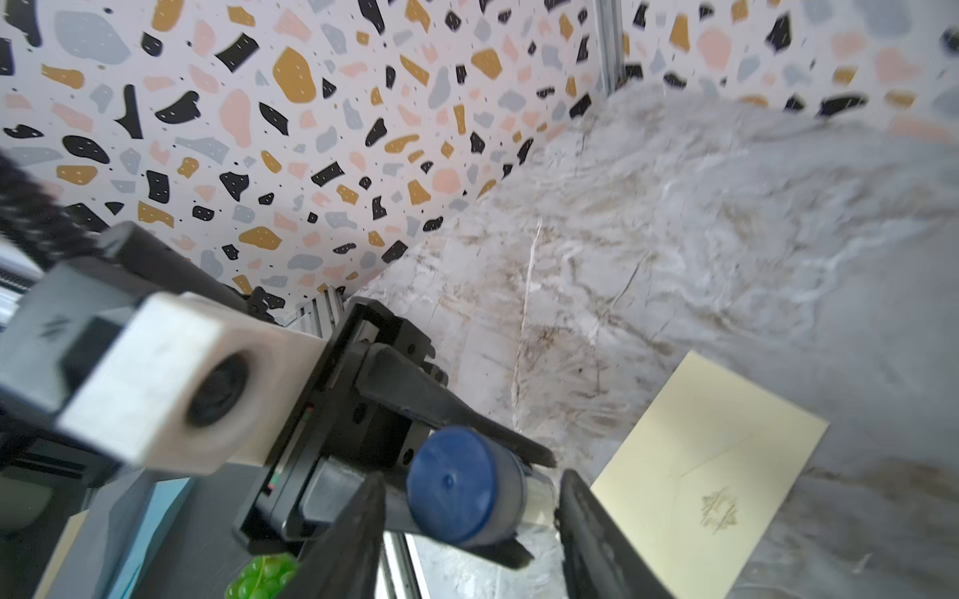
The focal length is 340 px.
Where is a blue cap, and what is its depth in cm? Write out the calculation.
Pixel: (451, 481)
Endpoints: (410, 468), (495, 499)
Size in the image = sqrt((495 - 410)^2 + (499 - 468)^2) = 90 px
Physical size ≈ 2.3 cm
Distance from the camera = focal length * physical size / size in the image = 340 * 2.3 / 90 = 8.7 cm
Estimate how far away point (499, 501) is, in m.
0.081
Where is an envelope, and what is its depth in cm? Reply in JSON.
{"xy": [694, 483], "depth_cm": 29.0}
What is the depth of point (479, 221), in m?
0.619
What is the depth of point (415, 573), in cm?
34.5
